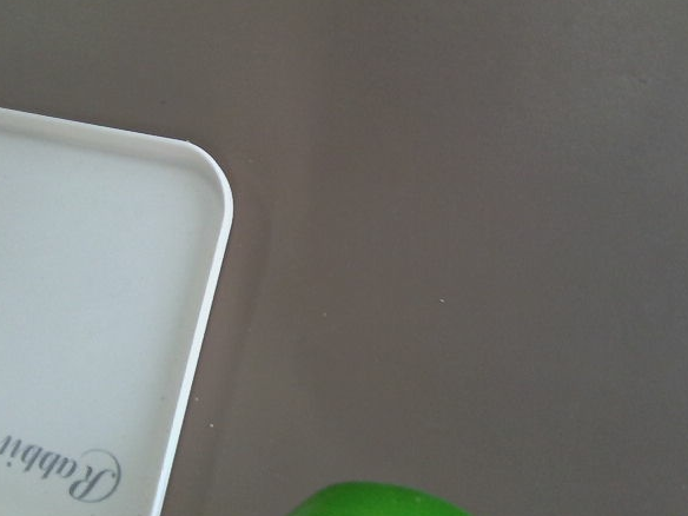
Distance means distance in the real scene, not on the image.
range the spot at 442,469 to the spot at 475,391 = 3.7 cm
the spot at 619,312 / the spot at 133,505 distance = 24.1 cm
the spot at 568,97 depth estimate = 23.9 cm
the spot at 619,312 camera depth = 22.5 cm
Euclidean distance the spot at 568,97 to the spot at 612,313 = 9.5 cm
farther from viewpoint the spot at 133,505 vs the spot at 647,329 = the spot at 133,505
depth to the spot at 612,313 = 22.5 cm
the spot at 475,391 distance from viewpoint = 23.5 cm
